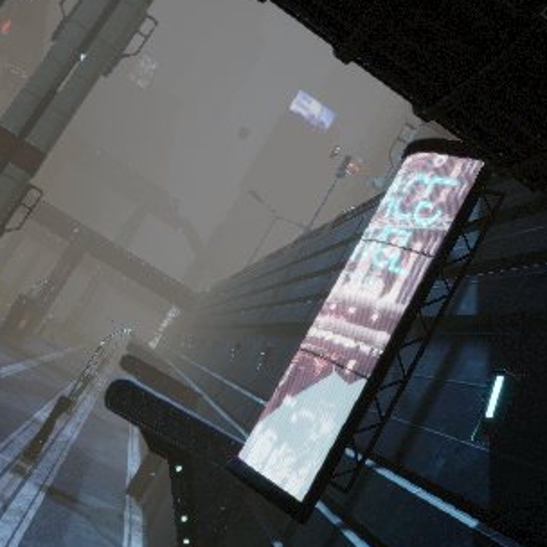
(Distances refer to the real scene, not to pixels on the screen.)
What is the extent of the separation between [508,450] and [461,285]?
319 centimetres

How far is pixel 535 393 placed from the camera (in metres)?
6.21

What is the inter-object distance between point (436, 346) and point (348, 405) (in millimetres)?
2398

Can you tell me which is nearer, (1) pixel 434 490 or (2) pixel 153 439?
(1) pixel 434 490

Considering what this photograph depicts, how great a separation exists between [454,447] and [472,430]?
1.04 ft

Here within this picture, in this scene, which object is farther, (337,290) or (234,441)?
(337,290)

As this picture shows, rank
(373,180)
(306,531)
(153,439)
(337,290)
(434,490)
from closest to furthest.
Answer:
(434,490)
(306,531)
(153,439)
(337,290)
(373,180)

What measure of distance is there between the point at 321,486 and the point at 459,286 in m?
3.62

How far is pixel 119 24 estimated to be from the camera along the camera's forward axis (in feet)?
82.3

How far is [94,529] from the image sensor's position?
17.2 meters

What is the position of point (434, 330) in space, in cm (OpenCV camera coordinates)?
(242, 87, 861)

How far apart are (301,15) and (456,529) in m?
6.14

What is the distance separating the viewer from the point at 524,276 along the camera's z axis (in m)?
7.34

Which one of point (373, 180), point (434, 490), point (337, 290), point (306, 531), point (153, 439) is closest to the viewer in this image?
point (434, 490)

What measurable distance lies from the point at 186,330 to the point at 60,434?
26.4 m

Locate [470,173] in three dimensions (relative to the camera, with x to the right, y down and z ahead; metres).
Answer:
(3.73, -1.85, 11.03)

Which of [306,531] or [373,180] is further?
[373,180]

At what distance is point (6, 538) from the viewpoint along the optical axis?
532 inches

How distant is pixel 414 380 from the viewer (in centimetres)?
877

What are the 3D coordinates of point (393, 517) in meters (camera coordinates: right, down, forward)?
(1.45, 2.97, 6.81)

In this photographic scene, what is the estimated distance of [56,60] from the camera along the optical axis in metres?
24.4

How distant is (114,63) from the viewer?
2516cm

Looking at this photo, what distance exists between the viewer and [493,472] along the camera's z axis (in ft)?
19.9
